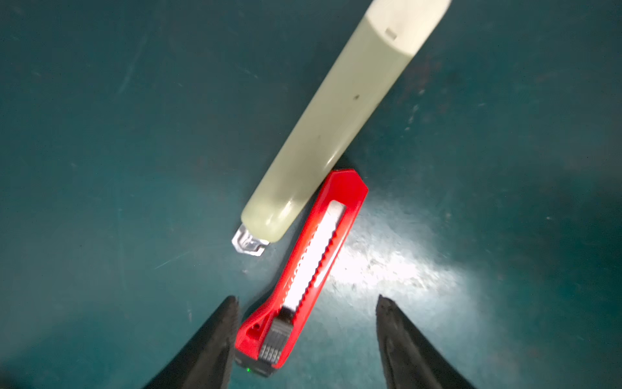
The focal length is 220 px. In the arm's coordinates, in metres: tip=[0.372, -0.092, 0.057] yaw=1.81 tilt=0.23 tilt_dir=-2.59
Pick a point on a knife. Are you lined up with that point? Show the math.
Knife: at (303, 269)
Spot straight below the gripper: (312, 263)
Offset right in the image ≈ -0.005 m
Offset up in the image ≈ -0.005 m
Image right, in the arm's axes = (cos(yaw), sin(yaw)) = (cos(1.81), sin(1.81)) = (-0.237, 0.972)
Image up, in the arm's axes = (-sin(yaw), cos(yaw)) = (-0.972, -0.237)
Move = offset right × image right + offset up × image up = -0.005 × (-0.237, 0.972) + (-0.005) × (-0.972, -0.237) = (0.006, -0.004) m
New position = tip + move = (0.372, -0.092) + (0.006, -0.004) = (0.378, -0.096) m
Distance to move = √(0.006² + (-0.004)²) = 0.007 m
Lined up (within 0.02 m)? 0.007 < 0.02, so yes
